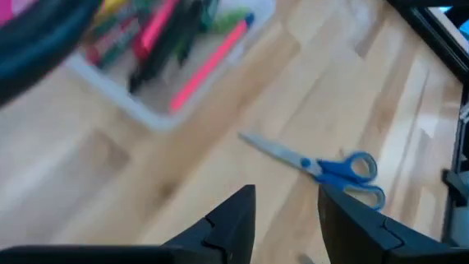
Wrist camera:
Input: The scissors near (328, 169), relative to the gripper: left side or right side?
Options: right | left
Output: right
